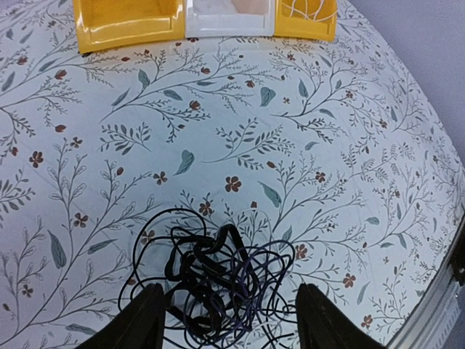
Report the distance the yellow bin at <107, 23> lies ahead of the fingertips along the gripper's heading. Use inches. 7.6
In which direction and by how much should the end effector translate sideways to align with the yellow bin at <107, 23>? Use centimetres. left by 13.2
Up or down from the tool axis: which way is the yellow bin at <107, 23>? up
